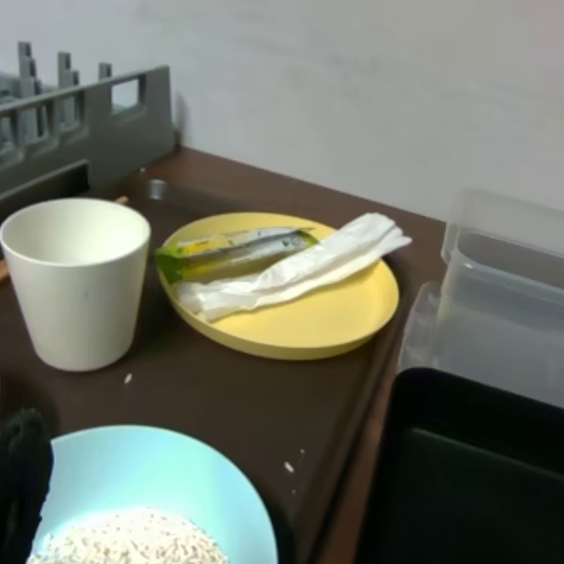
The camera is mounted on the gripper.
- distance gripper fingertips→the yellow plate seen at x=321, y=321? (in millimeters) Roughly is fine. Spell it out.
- three hundred eleven millimetres
